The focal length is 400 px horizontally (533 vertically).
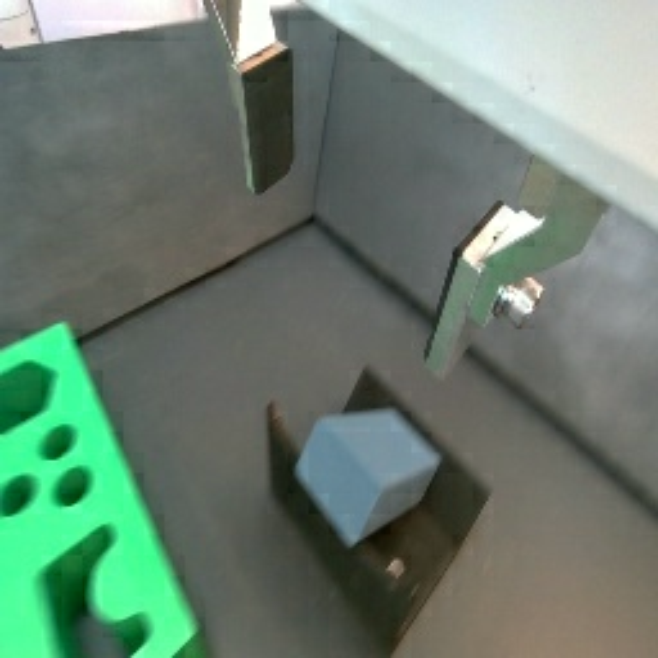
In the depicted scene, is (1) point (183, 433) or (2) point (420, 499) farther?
(1) point (183, 433)

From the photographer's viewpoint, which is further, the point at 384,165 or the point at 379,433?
the point at 384,165

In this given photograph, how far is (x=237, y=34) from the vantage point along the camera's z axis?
0.12 m

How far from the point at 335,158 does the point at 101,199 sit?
280 millimetres

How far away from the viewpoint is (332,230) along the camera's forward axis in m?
0.51

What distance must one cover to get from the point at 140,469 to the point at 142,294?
15.2 cm

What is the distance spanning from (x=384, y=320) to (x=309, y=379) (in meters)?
0.10

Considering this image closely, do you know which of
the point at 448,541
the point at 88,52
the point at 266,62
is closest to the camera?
the point at 266,62

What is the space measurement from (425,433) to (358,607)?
4.18 inches

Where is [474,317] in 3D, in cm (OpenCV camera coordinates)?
(4.3, -0.3, 11.2)

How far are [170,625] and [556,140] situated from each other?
0.23 metres

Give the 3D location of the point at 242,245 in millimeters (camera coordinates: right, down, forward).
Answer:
(-92, -76, 473)

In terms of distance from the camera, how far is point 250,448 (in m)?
0.33

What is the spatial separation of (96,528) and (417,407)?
0.26 metres

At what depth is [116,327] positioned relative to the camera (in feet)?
1.31

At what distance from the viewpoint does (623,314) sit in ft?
1.14

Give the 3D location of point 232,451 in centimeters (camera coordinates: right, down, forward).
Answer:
(-7.2, 7.3, 32.8)

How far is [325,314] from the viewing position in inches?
17.04

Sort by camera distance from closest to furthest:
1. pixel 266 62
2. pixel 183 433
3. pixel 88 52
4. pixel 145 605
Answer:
pixel 266 62 < pixel 145 605 < pixel 183 433 < pixel 88 52

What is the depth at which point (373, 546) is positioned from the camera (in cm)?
28.3

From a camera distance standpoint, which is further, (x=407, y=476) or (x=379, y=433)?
(x=379, y=433)

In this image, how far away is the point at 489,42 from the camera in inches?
2.57

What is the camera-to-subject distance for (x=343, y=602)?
0.876 feet
